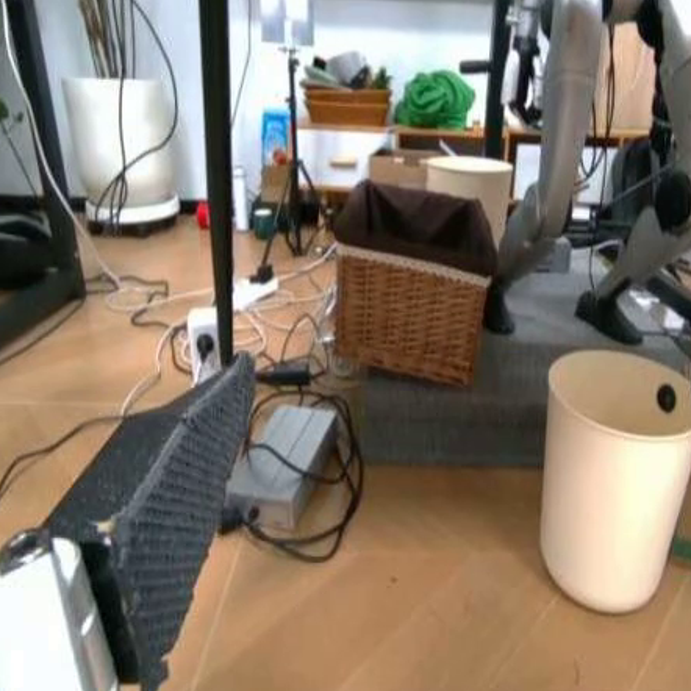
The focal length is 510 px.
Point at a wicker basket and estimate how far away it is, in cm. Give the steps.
Pixel: (411, 311)
Edge pixels: (339, 302), (479, 331)
Size in the image = sqrt((479 - 339)**2 + (331 - 302)**2) = 143 px
Actual size ~ 28.4 cm
Depth = focal length * actual size / size in the image = 510 * 28.4 / 143 = 101.3 cm
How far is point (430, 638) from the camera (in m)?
0.737
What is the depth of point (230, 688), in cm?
66.4
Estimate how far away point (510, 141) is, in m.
2.319
